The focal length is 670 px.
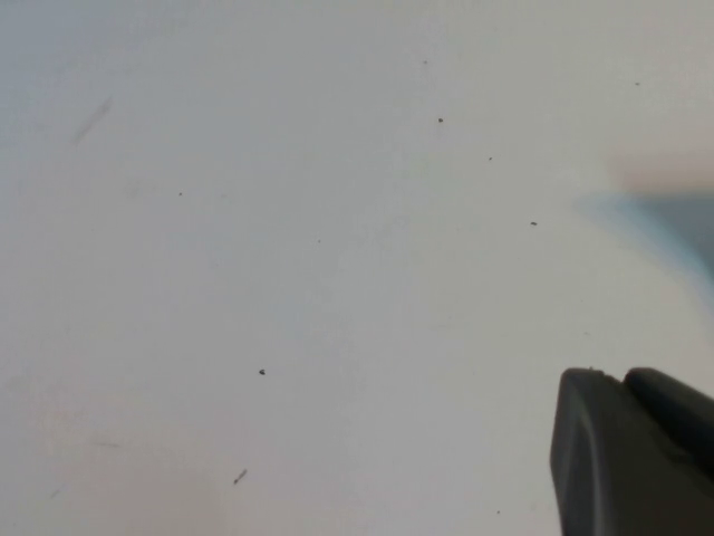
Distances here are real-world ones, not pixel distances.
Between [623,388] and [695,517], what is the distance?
4.0cm

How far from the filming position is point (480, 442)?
239mm

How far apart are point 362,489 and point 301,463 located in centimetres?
2.4

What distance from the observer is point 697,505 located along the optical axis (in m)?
0.067

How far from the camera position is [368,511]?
0.740ft

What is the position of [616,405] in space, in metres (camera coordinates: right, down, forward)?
(0.036, 0.018, 0.094)

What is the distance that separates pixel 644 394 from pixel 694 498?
32 mm

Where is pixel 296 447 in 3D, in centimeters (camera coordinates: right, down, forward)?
(-2.0, 6.1, 24.4)

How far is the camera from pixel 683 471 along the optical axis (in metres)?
0.076

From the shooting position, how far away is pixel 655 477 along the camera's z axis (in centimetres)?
7.4

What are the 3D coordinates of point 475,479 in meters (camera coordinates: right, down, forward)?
(0.042, 0.069, 0.230)

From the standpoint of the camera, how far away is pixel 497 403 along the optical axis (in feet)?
0.817

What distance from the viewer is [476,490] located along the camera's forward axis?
228 millimetres

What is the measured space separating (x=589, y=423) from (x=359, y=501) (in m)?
0.154

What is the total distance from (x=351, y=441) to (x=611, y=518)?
7.33 inches

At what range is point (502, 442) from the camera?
23.9 cm

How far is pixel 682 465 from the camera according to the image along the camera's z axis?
0.078 meters
